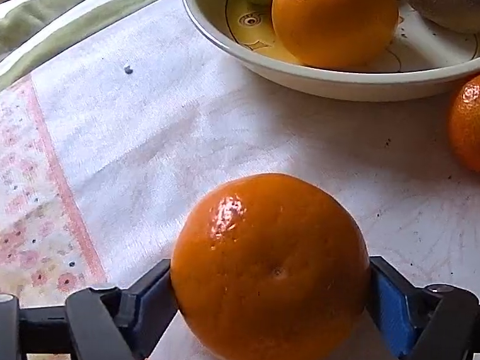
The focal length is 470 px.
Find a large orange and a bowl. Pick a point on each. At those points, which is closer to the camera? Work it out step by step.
Large orange: pixel (271, 269), depth ~ 11.8 cm
Bowl: pixel (417, 53), depth ~ 22.4 cm
Depths: 11.8 < 22.4
Closer to the camera: large orange
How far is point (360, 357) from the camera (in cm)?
15.1
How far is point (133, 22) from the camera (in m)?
0.287
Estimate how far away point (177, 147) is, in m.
0.216
